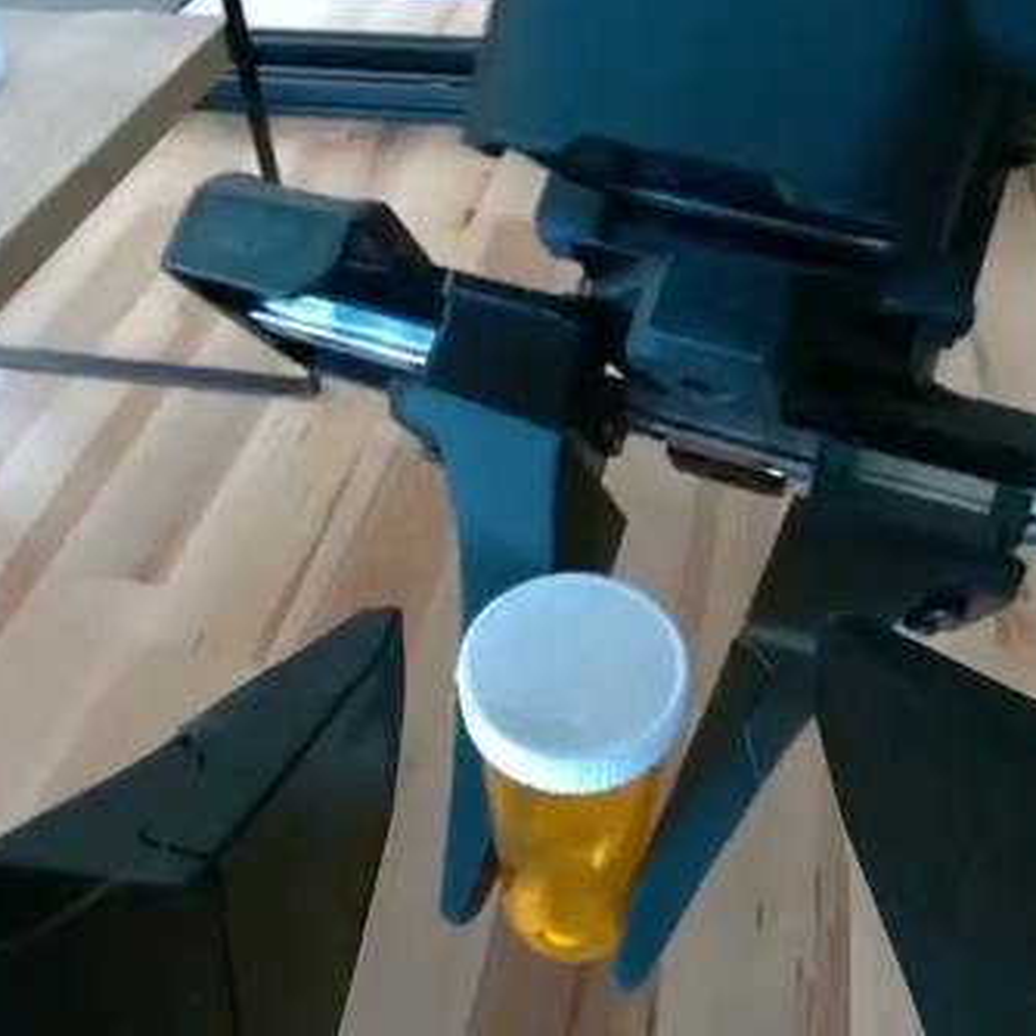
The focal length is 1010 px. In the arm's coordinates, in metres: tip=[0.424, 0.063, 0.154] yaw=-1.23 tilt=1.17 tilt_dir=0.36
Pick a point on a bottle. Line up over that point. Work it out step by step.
Bottle: at (572, 758)
Spot straight below the gripper: (629, 692)
Gap right in the picture ≈ -0.007 m
Gap up in the picture ≈ -0.007 m
Picture right, in the arm's axes = (cos(yaw), sin(yaw)) = (cos(-1.23), sin(-1.23)) = (0.334, -0.942)
Picture up, in the arm's axes = (-sin(yaw), cos(yaw)) = (0.942, 0.334)
Move = gap right × picture right + gap up × picture up = -0.007 × (0.334, -0.942) + (-0.007) × (0.942, 0.334) = (-0.009, 0.004) m
New position = tip + move = (0.424, 0.063) + (-0.009, 0.004) = (0.415, 0.067) m
Length of the move = √((-0.009)² + 0.004²) = 0.010 m
Lined up to begin with (within 0.02 m)? 0.010 < 0.02, so yes
